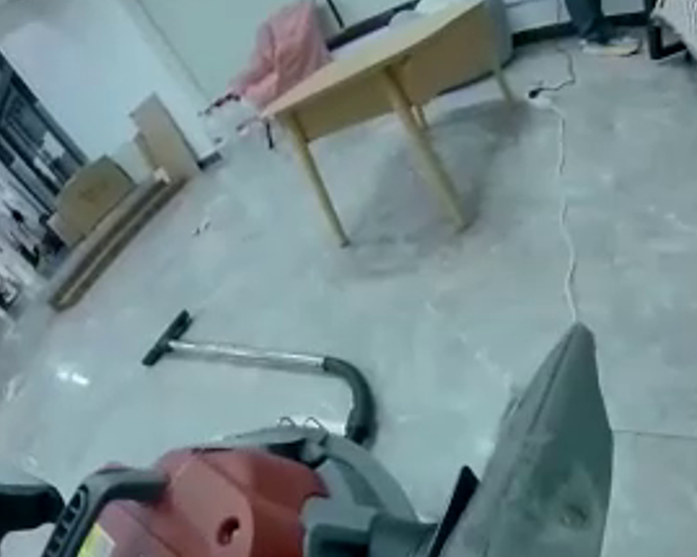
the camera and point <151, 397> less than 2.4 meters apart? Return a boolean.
true
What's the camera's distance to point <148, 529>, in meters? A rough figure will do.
approx. 0.17 meters
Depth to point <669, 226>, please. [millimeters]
approx. 677 millimeters
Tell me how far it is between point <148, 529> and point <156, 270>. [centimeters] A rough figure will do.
approx. 251 centimeters
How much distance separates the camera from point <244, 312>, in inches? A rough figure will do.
approx. 52 inches
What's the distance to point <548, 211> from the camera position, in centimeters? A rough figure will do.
approx. 91 centimeters
